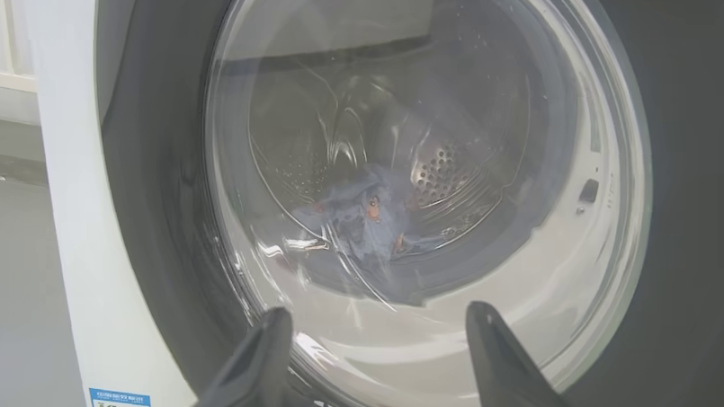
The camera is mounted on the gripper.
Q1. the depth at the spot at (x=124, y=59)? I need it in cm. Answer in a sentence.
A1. The camera is 31.3 cm from the spot at (x=124, y=59).

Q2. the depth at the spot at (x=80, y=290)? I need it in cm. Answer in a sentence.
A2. The camera is 43.1 cm from the spot at (x=80, y=290).

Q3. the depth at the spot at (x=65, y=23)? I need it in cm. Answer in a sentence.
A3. The camera is 33.5 cm from the spot at (x=65, y=23).

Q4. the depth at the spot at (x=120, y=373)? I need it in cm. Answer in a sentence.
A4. The camera is 47.7 cm from the spot at (x=120, y=373).

